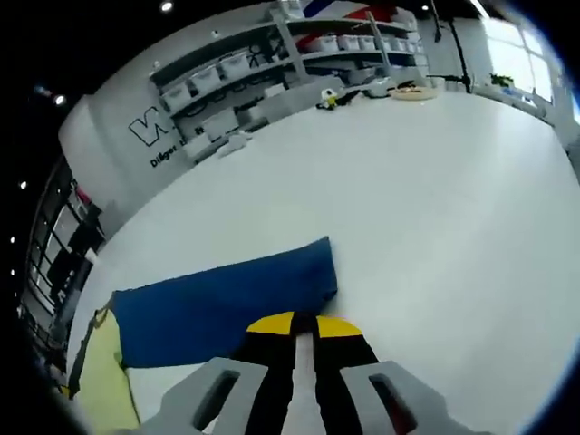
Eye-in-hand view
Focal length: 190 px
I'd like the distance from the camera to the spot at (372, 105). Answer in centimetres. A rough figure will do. 59
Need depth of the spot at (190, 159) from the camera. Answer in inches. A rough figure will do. 64
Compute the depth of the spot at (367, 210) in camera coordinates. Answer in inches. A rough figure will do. 8
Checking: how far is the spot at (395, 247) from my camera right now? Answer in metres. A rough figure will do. 0.16
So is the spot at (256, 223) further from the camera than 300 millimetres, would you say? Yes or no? no
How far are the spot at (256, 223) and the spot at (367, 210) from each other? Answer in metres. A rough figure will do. 0.14
